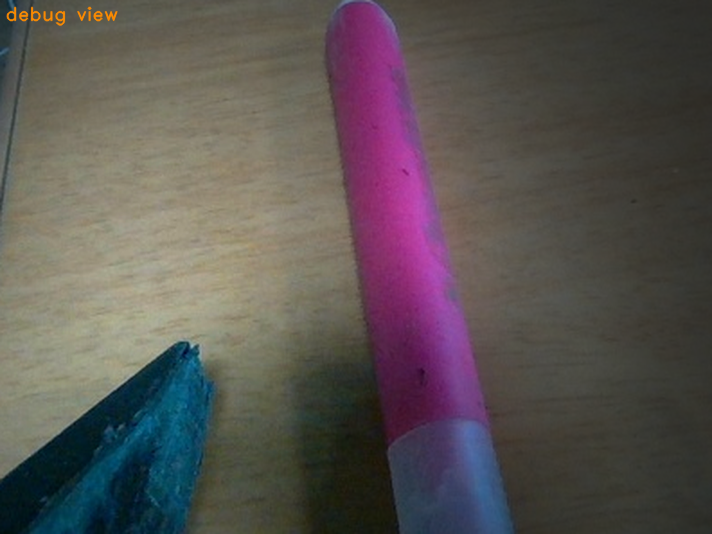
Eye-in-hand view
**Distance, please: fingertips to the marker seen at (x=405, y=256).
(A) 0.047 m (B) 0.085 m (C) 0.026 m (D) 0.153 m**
(C)

